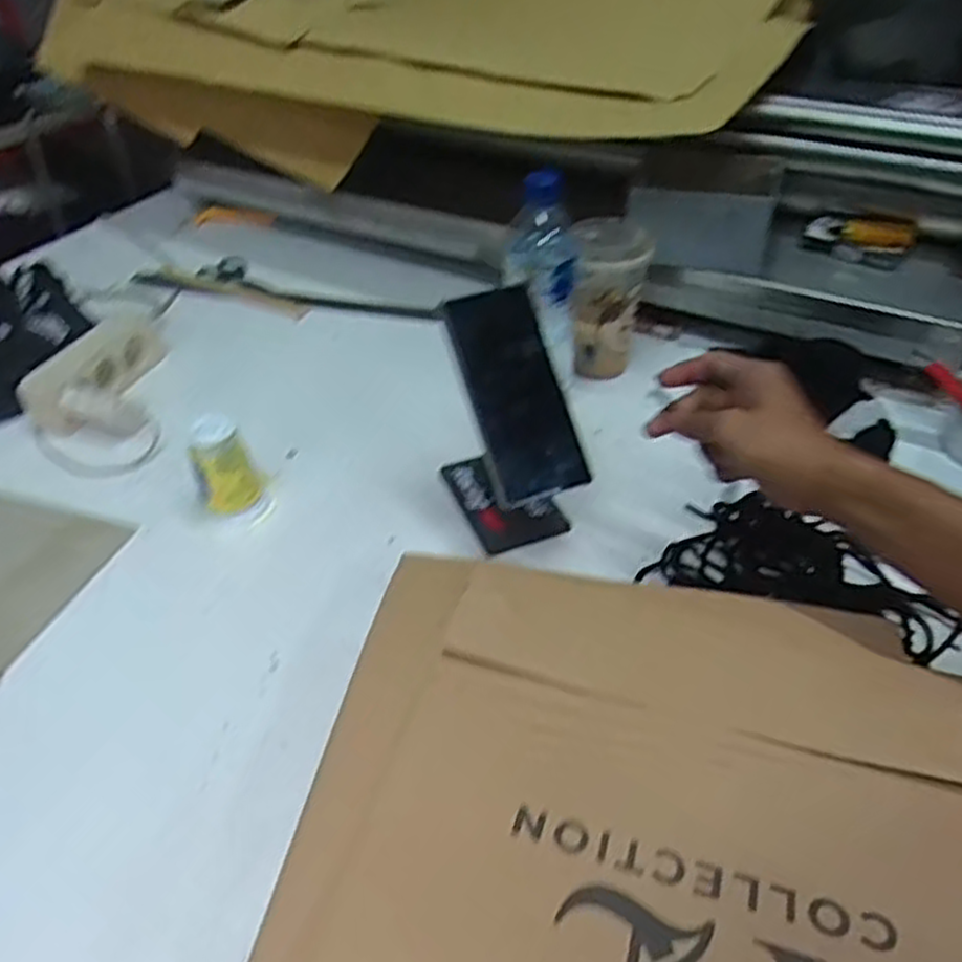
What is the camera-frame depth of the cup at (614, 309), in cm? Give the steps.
Edges: (614, 218), (612, 378)
Actual span across the view ≈ 16.0 cm
Span in the image = √((614 - 612)² + (378 - 218)²) = 160 px
Focal length ≈ 810 px
Depth = focal length · actual span / span in the image = 810 · 16.0 / 160 = 81.0 cm
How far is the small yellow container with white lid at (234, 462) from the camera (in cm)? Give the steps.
Edges: (210, 413), (246, 521)
Actual span across the view ≈ 9.5 cm
Span in the image = √((246 - 210)² + (521 - 413)²) = 114 px
Depth = focal length · actual span / span in the image = 810 · 9.5 / 114 = 67.5 cm
